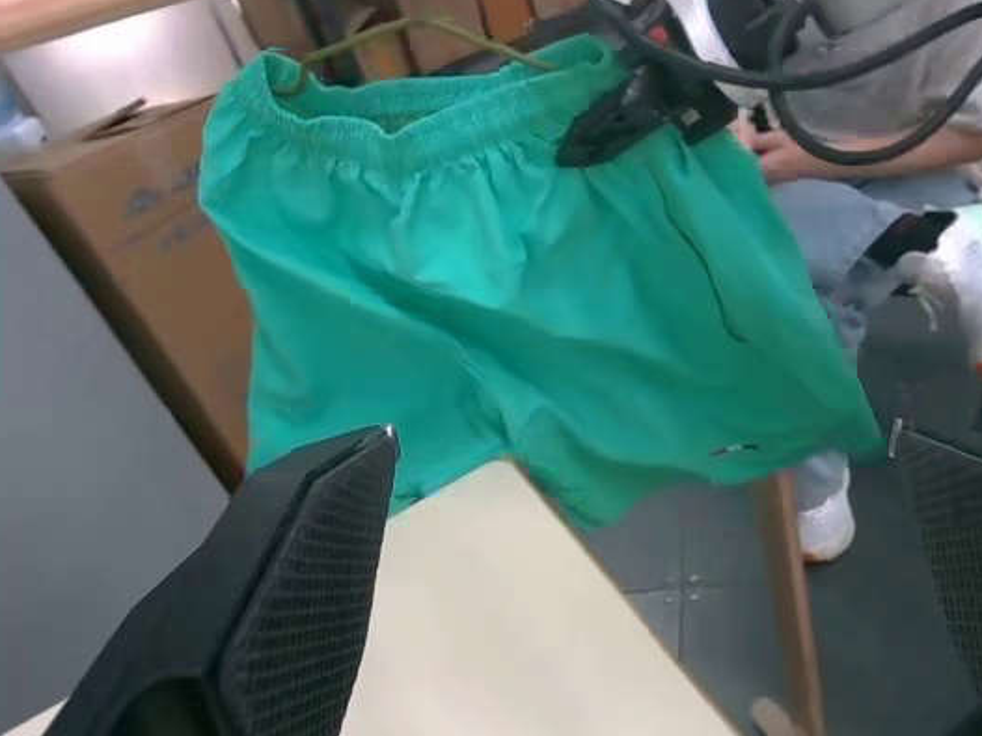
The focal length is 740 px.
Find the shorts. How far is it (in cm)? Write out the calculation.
Pixel: (517, 287)
Edges: (248, 297), (804, 270)
Span in pixels = sqrt((804 - 248)^2 + (297 - 270)^2) = 557 px
Actual span: about 31.3 cm
Depth = focal length * actual span / span in pixels = 740 * 31.3 / 557 = 41.6 cm
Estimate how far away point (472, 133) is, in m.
0.395
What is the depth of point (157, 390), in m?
0.915
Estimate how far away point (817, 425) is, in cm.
45.4
